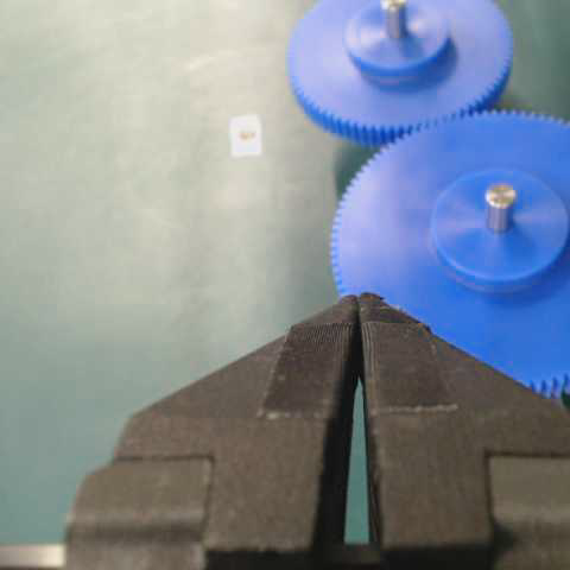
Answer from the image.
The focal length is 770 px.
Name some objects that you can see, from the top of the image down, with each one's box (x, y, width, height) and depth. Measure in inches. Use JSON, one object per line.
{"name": "blue plastic gear", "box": [289, 0, 223, 146], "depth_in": 15.9}
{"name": "small white sticker", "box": [229, 115, 33, 43], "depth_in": 18.5}
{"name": "metal pin", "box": [486, 183, 31, 50], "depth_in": 12.6}

